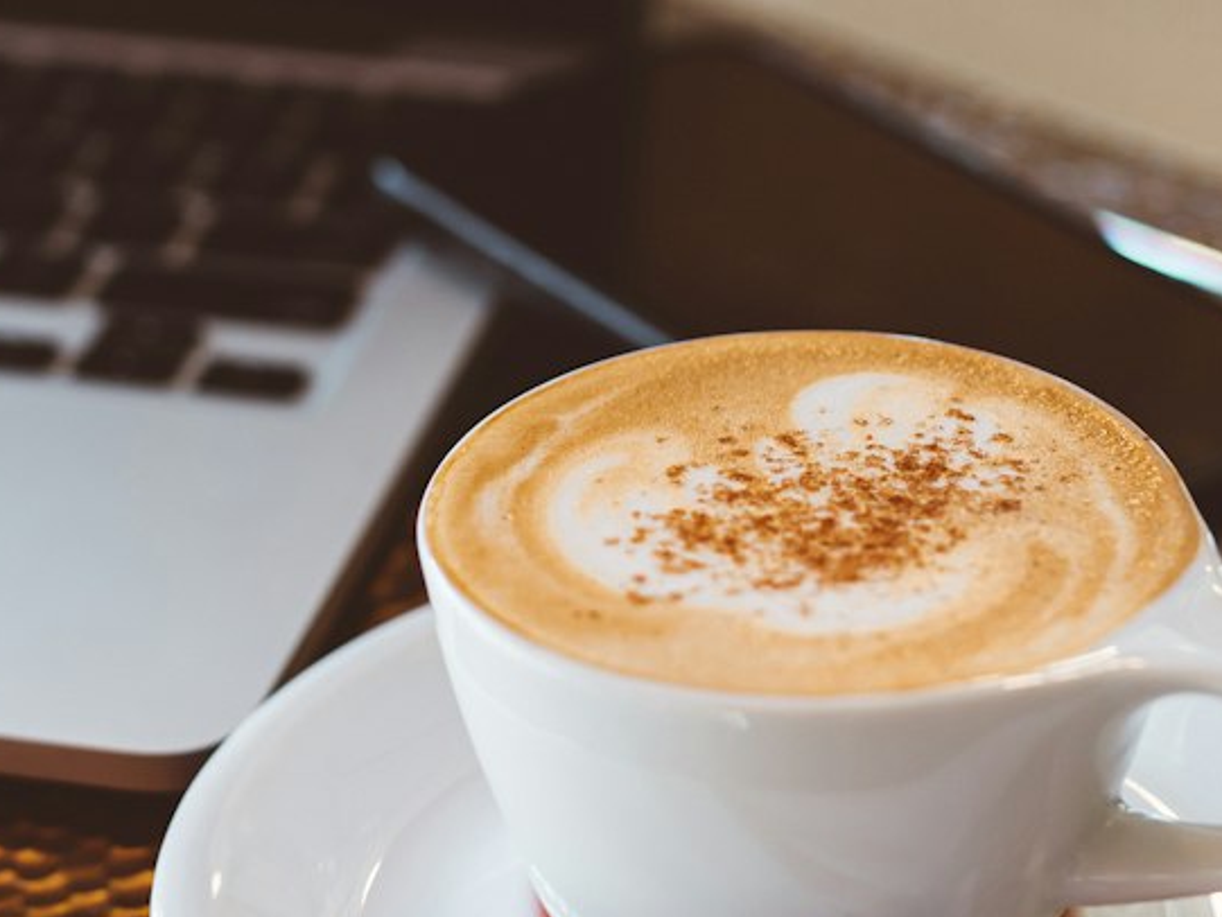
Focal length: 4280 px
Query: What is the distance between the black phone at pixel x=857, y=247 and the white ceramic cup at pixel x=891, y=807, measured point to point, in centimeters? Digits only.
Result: 20.6
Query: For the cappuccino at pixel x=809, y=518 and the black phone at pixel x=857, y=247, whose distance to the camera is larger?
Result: black phone
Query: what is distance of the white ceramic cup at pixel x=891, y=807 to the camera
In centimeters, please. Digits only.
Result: 47.0
